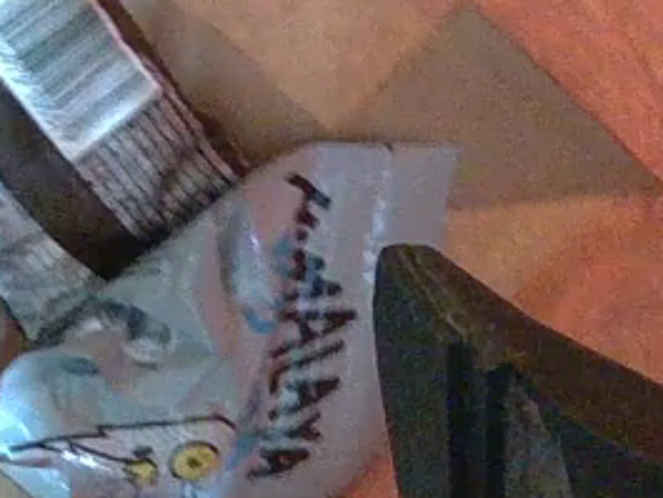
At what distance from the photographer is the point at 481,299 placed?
0.389 ft

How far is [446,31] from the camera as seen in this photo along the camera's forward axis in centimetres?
20.5

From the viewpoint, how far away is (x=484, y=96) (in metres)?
0.21

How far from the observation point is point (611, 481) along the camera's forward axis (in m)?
0.07

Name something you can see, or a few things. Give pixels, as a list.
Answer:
- silver-blue packet (208,376)

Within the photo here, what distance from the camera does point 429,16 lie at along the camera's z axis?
203mm

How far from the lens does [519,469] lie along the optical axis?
0.09m

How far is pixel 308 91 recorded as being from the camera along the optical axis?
0.672 ft
